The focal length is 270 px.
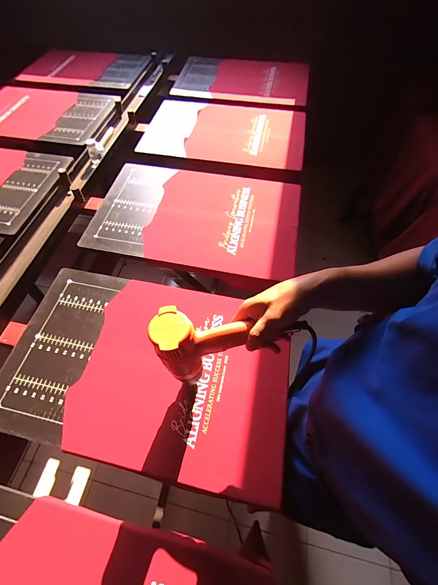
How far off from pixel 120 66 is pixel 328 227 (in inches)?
63.52

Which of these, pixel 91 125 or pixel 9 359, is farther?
pixel 91 125

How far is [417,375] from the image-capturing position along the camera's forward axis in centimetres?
28.0

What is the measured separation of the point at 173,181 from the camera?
94.6 centimetres

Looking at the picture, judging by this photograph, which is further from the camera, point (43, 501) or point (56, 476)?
point (56, 476)

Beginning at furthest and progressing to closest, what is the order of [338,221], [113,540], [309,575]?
[338,221] > [309,575] > [113,540]

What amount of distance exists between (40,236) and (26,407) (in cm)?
50.3

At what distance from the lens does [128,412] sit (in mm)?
519

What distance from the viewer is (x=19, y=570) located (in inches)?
14.18

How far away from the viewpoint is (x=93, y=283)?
68.5cm

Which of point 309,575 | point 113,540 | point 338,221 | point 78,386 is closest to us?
point 113,540

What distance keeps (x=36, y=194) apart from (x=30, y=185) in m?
0.068

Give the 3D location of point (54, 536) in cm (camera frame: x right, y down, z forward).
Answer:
(-26.3, 39.0, 38.2)

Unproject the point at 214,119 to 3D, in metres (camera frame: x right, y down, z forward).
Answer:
(-0.029, -0.704, 1.197)

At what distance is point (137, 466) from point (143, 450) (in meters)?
0.029

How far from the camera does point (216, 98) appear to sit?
1315 mm

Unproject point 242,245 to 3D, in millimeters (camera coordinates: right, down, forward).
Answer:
(58, -128, 794)

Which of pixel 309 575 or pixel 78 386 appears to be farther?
pixel 309 575

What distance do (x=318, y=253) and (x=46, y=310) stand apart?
198.7 cm

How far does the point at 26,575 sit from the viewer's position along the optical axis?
358mm

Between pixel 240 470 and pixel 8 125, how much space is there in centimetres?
164.8

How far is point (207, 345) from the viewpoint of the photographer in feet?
1.318

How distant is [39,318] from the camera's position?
61.3 centimetres
